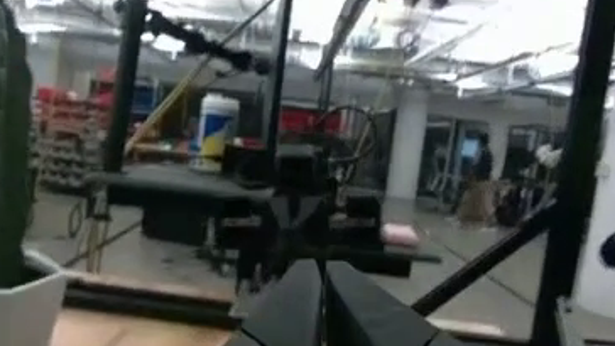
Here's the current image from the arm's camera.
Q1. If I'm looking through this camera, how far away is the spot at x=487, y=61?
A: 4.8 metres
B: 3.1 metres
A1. A

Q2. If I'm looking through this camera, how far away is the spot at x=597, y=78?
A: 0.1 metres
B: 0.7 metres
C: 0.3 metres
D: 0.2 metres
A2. B

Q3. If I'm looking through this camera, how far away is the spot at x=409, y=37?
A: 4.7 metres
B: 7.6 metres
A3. A

